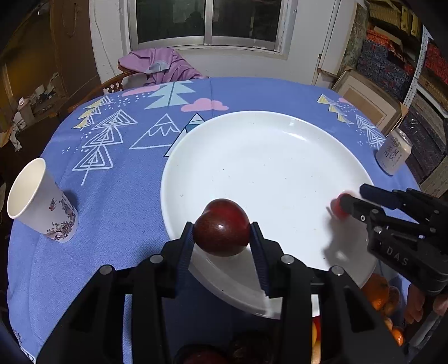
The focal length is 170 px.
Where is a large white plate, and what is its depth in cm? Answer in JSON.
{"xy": [266, 173], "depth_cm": 19.9}
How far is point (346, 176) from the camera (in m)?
0.19
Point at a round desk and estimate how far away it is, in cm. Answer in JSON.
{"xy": [118, 212], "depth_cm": 16.5}
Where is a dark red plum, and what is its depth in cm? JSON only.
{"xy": [222, 227], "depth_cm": 10.4}
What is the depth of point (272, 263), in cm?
7.5
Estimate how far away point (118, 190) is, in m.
0.18
